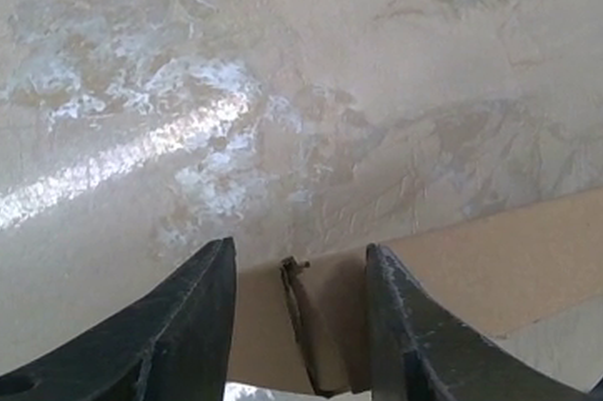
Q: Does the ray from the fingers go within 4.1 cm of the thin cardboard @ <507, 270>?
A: Nope
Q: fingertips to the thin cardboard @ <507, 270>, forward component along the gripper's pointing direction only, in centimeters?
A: 1.0 cm forward.
